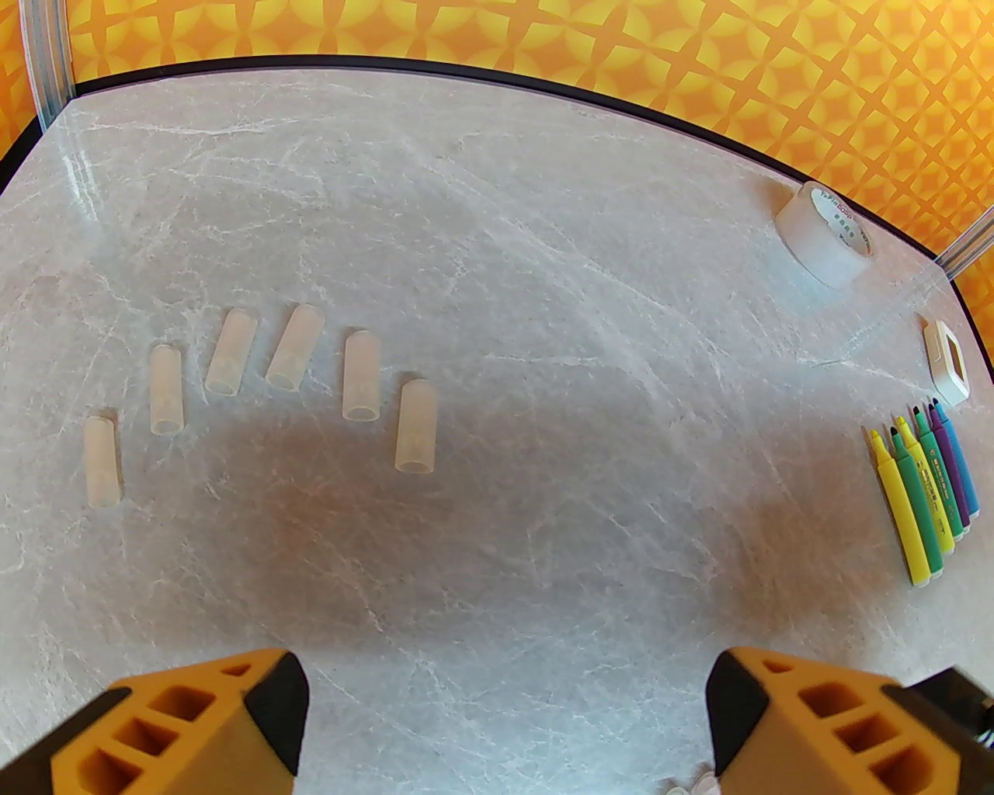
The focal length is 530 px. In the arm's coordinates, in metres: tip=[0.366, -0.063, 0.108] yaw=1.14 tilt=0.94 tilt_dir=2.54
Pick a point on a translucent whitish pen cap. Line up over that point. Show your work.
Translucent whitish pen cap: pixel (291, 357)
Where the gripper would land: (407, 654)
Offset right in the image: about -0.055 m
Offset up in the image: about 0.113 m
Image right, in the arm's axes = (cos(yaw), sin(yaw)) = (cos(1.14), sin(1.14)) = (0.418, 0.909)
Image up, in the arm's axes = (-sin(yaw), cos(yaw)) = (-0.909, 0.418)
Move = offset right * image right + offset up * image up = -0.055 * (0.418, 0.909) + 0.113 * (-0.909, 0.418) = (-0.126, -0.003) m
Target = tip + move = (0.366, -0.063) + (-0.126, -0.003) = (0.240, -0.066) m
Distance to move = sqrt((-0.126)^2 + (-0.003)^2) = 0.126 m
Lined up already (within 0.02 m)? 0.126 >= 0.02, so no
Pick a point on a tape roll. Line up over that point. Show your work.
Tape roll: pixel (823, 233)
Where the gripper would land: (407, 654)
Offset right in the image: about 0.293 m
Offset up in the image: about 0.269 m
Image right, in the arm's axes = (cos(yaw), sin(yaw)) = (cos(1.14), sin(1.14)) = (0.418, 0.909)
Image up, in the arm's axes = (-sin(yaw), cos(yaw)) = (-0.909, 0.418)
Move = offset right * image right + offset up * image up = 0.293 * (0.418, 0.909) + 0.269 * (-0.909, 0.418) = (-0.122, 0.379) m
Target = tip + move = (0.366, -0.063) + (-0.122, 0.379) = (0.244, 0.316) m
Distance to move = sqrt((-0.122)^2 + 0.379^2) = 0.398 m
Lined up already (within 0.02 m)? 0.398 >= 0.02, so no
